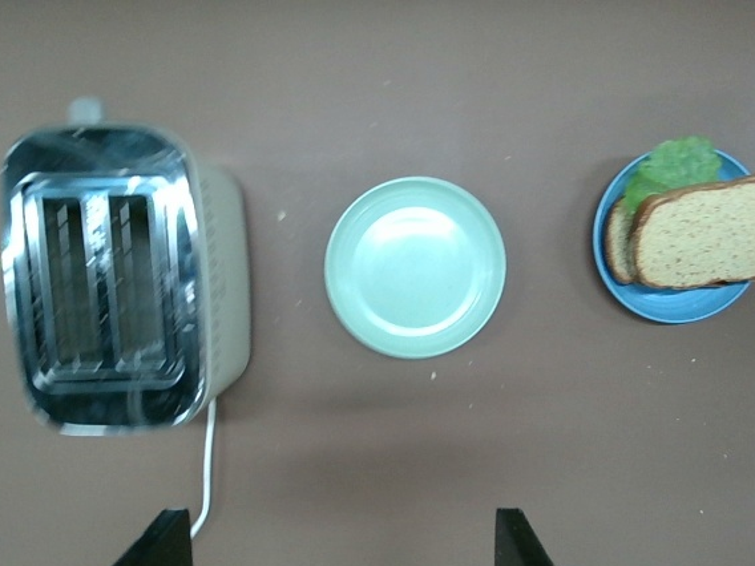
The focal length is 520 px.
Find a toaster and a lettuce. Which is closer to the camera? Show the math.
Toaster: pixel (126, 266), depth ~ 42.2 cm
Lettuce: pixel (682, 162), depth ~ 54.9 cm
Depths: 42.2 < 54.9
Closer: toaster
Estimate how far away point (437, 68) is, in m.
0.569
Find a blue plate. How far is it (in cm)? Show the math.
Position in the image: (416, 258)
Endpoints: (350, 332), (479, 203)
Span in the image = sqrt((479 - 350)**2 + (332 - 203)**2) = 182 px
Real span ~ 20.0 cm
Depth = focal length * real span / span in the image = 520 * 20.0 / 182 = 57.1 cm
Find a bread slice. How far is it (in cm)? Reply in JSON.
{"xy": [697, 235], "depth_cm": 54.4}
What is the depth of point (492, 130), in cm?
57.8
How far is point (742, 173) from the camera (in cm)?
57.2
